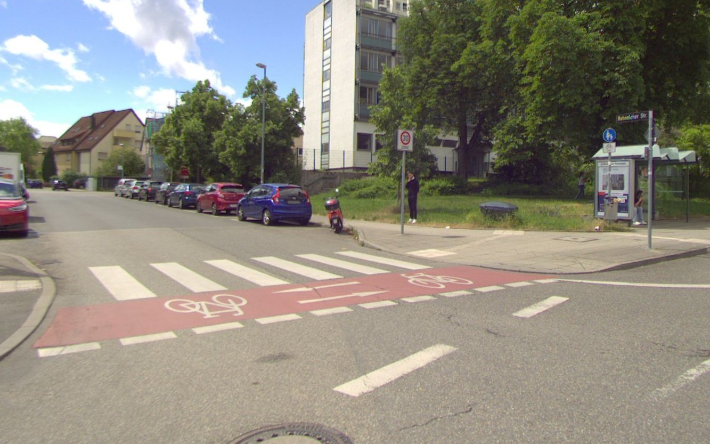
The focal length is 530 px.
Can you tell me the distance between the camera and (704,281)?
8829mm

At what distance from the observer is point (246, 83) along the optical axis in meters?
42.6

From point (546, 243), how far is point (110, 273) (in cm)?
950

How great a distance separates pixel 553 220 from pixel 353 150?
30939mm

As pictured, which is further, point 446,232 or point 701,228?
point 701,228

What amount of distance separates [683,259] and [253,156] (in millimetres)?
32931

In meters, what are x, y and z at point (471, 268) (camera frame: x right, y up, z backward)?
(2.13, -0.82, -9.65)

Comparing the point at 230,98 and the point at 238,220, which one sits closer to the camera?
the point at 238,220

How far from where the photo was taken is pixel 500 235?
1458 centimetres

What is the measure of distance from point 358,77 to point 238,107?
10.9 metres

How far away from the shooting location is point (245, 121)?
137ft

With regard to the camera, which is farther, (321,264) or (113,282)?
(321,264)

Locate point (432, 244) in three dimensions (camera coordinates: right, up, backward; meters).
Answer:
(1.91, -0.53, -12.99)

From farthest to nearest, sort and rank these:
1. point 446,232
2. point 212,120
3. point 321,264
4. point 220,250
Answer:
1. point 212,120
2. point 446,232
3. point 220,250
4. point 321,264

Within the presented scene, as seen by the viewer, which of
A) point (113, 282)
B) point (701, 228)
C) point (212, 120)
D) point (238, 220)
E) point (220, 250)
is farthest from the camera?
point (212, 120)

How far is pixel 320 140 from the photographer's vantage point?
5331 centimetres

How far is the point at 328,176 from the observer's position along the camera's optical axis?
41.4 meters

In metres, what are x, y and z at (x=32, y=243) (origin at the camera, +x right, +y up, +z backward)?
(-7.37, -0.46, -12.62)

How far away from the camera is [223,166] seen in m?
46.7

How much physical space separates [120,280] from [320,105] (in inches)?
1824

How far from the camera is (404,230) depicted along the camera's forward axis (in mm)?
15635

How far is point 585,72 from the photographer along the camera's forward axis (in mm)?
20098

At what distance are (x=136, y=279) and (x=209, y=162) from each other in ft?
124
